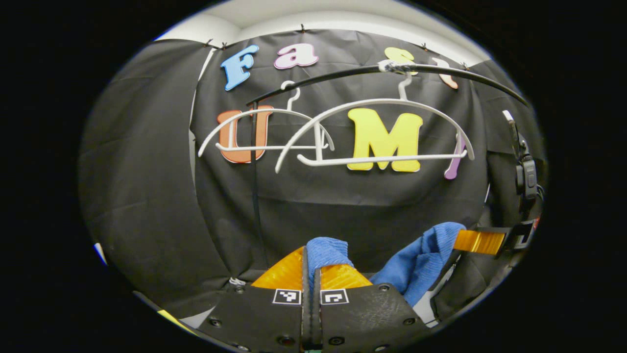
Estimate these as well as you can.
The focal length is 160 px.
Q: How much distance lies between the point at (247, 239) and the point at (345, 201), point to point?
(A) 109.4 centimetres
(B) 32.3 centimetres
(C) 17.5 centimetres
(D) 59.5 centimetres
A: (D) 59.5 centimetres
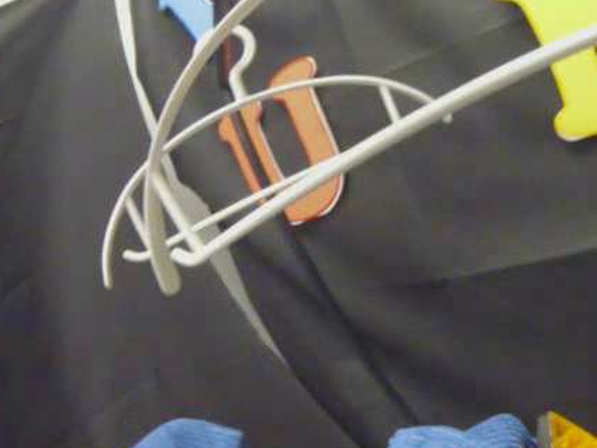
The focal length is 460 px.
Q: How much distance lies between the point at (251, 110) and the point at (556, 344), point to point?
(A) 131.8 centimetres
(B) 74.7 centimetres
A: (B) 74.7 centimetres
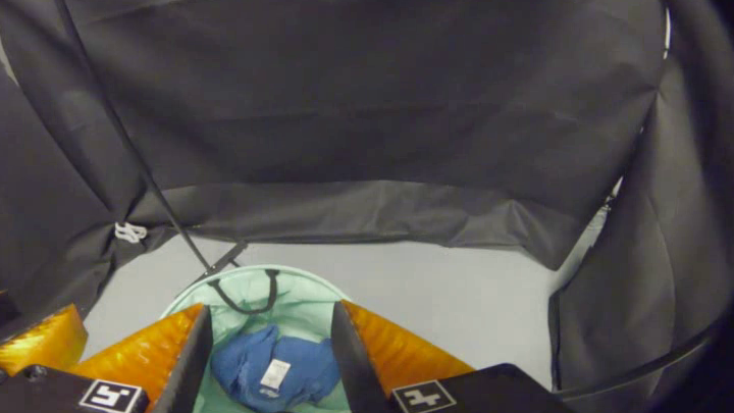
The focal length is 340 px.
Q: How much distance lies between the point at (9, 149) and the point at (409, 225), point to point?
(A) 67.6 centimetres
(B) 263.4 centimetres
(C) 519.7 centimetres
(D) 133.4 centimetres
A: (D) 133.4 centimetres
